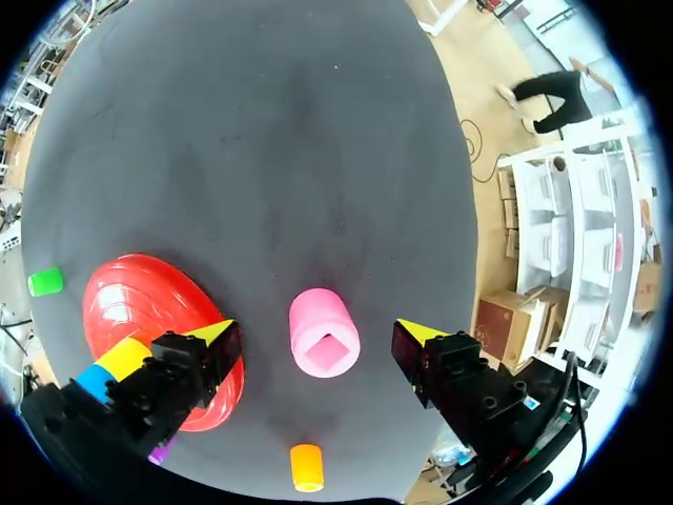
Checking: how far is the pink cylinder located at (324, 335) from my camera right now in m? -> Approx. 0.101 metres
Which one is farther, camera-wise: the table located at (264, 126) or pixel (188, 374)? -> The table located at (264, 126)
Range to pixel (283, 394) in m? -> Approx. 0.156 metres
i need the depth for pixel (417, 174)
I need it in m. -> Approx. 0.153 metres
Does pixel (501, 299) appear closer to the camera than pixel (183, 328) in this picture? -> No
How far off is pixel (198, 254) from whoever took this picture in m? -> Approx. 0.142 metres
Compute the depth of pixel (184, 301) in camera coordinates. I need it in m. -> Approx. 0.123 metres
